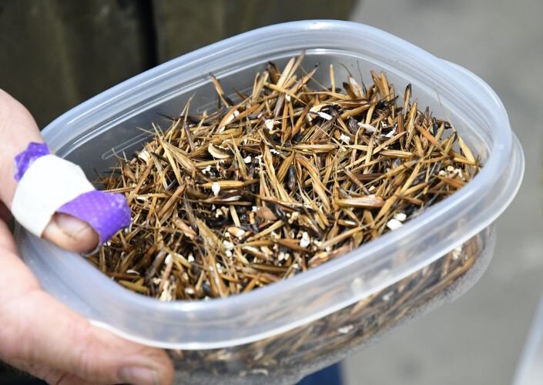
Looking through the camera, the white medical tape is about 0.331 metres away.
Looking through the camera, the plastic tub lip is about 0.319 metres away.
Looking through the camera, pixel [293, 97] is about 0.410 metres away.
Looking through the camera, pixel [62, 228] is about 0.331 metres away.
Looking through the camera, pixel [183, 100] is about 0.418 metres away.
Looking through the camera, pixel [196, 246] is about 0.356 metres away.
